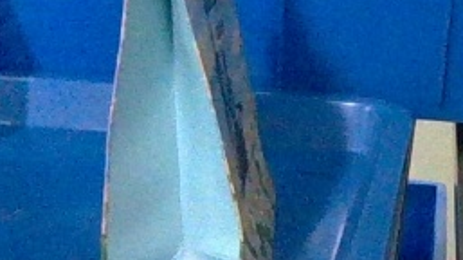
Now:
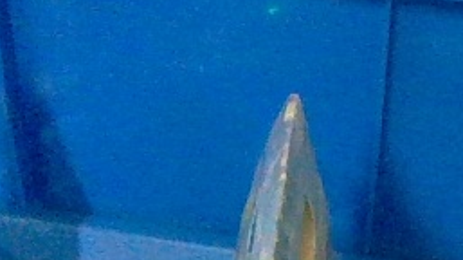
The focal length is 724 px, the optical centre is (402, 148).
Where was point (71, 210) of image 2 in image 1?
[21, 69]
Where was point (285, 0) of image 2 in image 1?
out of view
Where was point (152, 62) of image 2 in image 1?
out of view
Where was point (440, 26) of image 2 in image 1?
out of view
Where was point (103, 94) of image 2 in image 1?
out of view
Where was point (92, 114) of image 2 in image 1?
out of view
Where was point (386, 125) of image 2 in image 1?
out of view
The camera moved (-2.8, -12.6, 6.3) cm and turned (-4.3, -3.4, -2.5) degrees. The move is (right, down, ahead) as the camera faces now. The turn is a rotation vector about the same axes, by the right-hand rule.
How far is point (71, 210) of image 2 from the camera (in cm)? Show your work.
Same point in image 1: (21, 69)
Lens distortion: small
Without the rotation = (21, 69) rotated by (4.3, 3.4, 2.5) degrees = (75, 1)
Shift in y = 1 − 210 = -209 px
Pixels from centre = 1 − 148 = -147 px
Depth = (focal length × move down − pixels from centre × move ahead) / shift = (724 × (-12.6) − (-147) × 6.3) / (-209) = (-9122.4 − (-926.1)) / (-209) = -8196.3 / (-209) = 39.2 cm
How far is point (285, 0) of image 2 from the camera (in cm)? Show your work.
Same point in image 1: out of view, so can't triangulate
Estimated depth ≈ 32.4 cm
